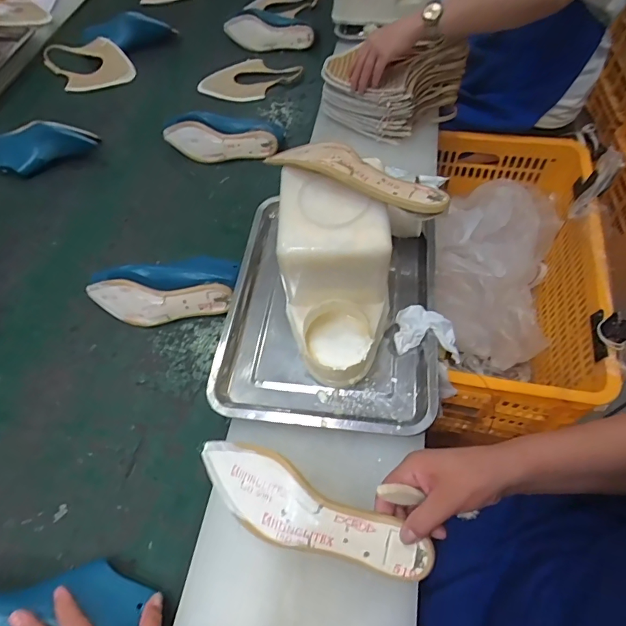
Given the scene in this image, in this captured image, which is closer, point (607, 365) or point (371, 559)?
point (371, 559)

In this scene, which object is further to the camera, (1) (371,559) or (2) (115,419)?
(2) (115,419)

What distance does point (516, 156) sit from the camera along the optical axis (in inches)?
38.56

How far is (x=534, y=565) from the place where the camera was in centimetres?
41.1

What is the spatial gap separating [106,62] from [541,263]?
1265mm

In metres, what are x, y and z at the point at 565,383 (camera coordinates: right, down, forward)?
(0.471, 0.132, 0.789)

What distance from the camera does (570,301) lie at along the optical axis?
2.733 ft

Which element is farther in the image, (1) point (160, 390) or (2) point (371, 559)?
(1) point (160, 390)

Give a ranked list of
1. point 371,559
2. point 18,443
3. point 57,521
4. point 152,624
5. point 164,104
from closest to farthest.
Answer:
point 371,559
point 152,624
point 57,521
point 18,443
point 164,104

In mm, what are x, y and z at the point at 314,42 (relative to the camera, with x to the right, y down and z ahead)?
(3, -729, 1141)

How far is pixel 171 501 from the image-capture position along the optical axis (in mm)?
552

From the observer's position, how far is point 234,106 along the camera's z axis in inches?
41.44

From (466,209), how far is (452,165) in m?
0.116

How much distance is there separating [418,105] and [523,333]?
20.44 inches

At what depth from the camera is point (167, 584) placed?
1.619ft

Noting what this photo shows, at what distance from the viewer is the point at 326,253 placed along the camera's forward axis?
473 mm

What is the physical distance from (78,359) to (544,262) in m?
1.012

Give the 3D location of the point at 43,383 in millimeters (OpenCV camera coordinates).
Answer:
(-421, 110, 661)

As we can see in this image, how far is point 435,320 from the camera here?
1.826ft

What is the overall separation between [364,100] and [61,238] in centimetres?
65.0

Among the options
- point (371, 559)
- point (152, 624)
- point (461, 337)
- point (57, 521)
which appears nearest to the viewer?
point (371, 559)

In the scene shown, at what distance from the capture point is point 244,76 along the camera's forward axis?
3.566ft

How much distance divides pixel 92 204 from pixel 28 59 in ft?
2.201
